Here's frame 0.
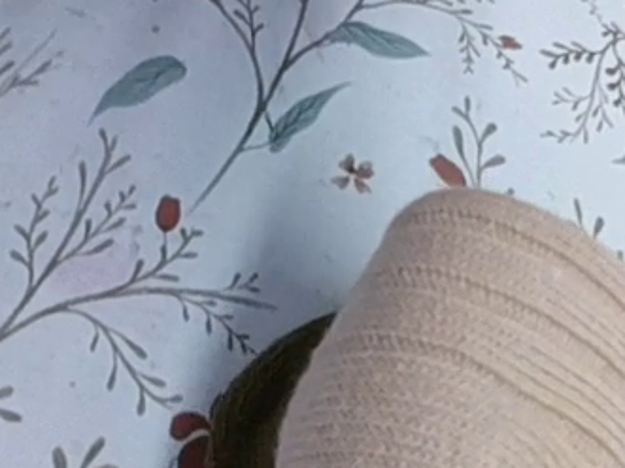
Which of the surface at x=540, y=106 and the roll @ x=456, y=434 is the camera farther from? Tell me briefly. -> Farther: the surface at x=540, y=106
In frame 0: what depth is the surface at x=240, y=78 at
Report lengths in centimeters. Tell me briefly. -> 15.5 centimeters.
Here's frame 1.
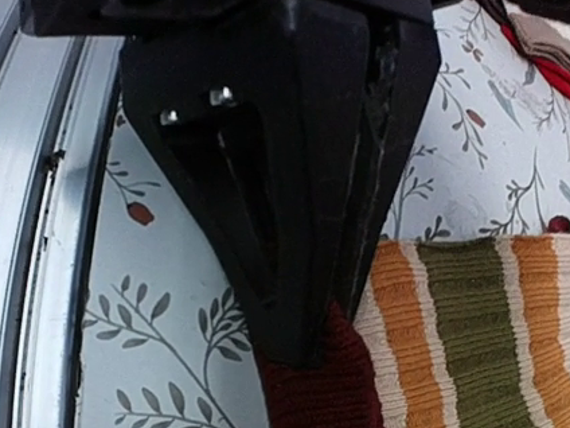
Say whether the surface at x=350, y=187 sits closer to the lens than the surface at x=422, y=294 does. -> yes
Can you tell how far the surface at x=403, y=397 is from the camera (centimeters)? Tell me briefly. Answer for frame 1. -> 11.8 centimeters from the camera.
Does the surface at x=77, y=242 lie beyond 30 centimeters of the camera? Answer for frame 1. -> no
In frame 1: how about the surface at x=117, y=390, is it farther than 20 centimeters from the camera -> no
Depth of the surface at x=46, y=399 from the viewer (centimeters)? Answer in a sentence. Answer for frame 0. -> The depth is 11.1 centimeters.
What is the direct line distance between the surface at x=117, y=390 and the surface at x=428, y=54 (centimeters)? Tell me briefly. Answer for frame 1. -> Approximately 11.0 centimeters.
